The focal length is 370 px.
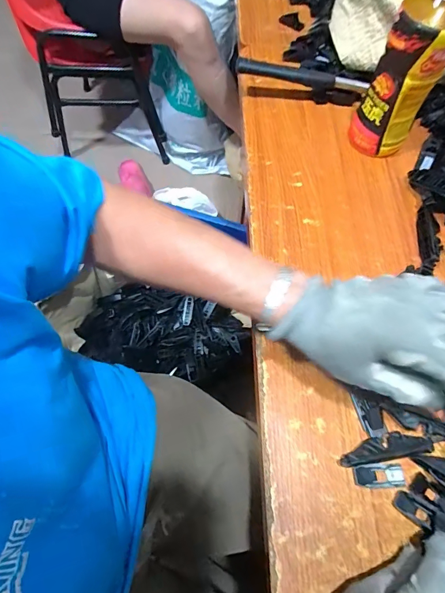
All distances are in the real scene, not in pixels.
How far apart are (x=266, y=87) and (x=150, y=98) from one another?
2.471 ft

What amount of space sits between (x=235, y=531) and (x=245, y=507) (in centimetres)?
2.7

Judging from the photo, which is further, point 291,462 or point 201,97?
point 201,97

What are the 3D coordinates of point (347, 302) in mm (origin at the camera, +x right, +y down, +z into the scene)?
(94, 5, 285)

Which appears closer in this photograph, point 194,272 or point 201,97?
point 194,272

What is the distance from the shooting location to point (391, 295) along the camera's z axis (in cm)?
28.2

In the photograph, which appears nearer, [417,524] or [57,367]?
[57,367]

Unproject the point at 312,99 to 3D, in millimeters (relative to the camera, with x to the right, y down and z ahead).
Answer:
(127, -277, 538)

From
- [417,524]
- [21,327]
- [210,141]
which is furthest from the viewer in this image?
[210,141]

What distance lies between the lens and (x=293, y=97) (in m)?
0.543

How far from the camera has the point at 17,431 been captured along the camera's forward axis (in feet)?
0.733

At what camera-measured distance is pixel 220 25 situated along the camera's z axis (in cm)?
89.5

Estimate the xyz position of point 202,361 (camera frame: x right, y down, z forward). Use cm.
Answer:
(-4.8, 14.9, 84.2)

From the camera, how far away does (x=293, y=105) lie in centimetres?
53.3

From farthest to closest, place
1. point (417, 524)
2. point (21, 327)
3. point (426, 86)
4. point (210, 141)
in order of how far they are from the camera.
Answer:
point (210, 141), point (426, 86), point (417, 524), point (21, 327)

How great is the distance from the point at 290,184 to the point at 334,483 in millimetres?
336

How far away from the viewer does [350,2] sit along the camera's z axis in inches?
20.74

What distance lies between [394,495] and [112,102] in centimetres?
119.3

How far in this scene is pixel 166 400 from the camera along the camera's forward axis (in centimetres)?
43.7

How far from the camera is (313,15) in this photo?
635 millimetres

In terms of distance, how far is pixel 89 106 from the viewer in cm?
112.1

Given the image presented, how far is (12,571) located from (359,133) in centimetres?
55.2

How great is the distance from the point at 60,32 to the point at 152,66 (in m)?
0.255
